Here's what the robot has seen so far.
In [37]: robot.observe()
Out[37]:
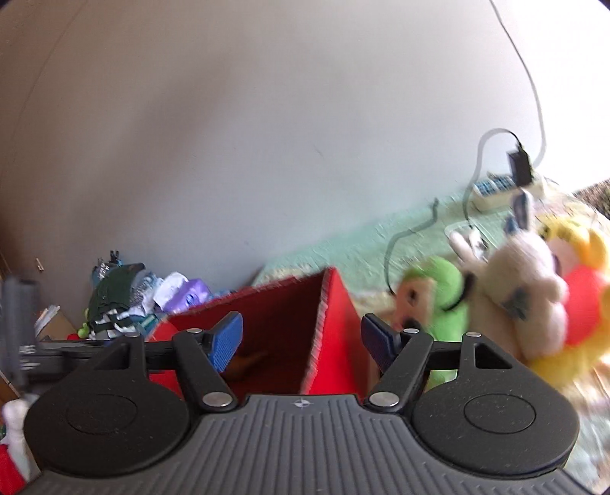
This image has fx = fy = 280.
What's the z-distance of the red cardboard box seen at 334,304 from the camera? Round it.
28 centimetres.
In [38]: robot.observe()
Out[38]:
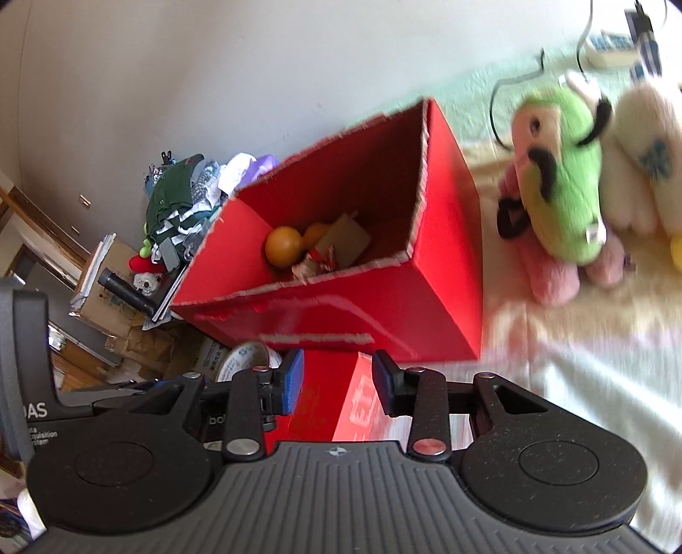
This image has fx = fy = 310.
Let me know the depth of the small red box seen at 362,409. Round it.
24 centimetres.
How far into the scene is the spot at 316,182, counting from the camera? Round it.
37 centimetres.
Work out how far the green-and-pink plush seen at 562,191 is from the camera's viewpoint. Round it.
16 centimetres.
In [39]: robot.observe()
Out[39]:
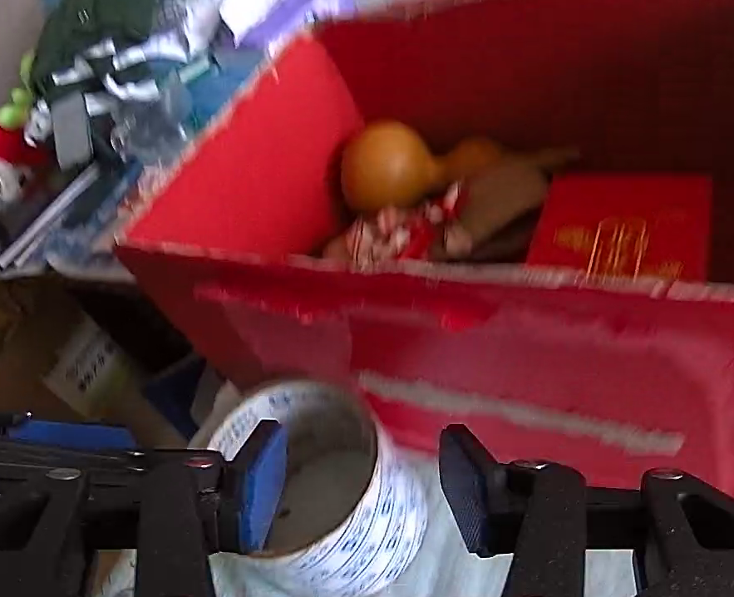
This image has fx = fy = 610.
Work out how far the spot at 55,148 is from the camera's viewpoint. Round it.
71 centimetres.
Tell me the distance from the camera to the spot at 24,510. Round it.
8 centimetres.
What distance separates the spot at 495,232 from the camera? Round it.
31 centimetres.
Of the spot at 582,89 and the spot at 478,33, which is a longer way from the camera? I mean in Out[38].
The spot at 478,33.
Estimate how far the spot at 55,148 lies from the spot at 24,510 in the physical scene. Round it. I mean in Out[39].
75 centimetres.
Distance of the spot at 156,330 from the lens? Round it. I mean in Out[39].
102 centimetres.
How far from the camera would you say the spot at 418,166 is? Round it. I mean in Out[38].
31 centimetres.
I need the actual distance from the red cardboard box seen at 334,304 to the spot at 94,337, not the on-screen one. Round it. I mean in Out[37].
80 centimetres.
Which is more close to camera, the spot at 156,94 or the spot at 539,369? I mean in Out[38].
The spot at 539,369.
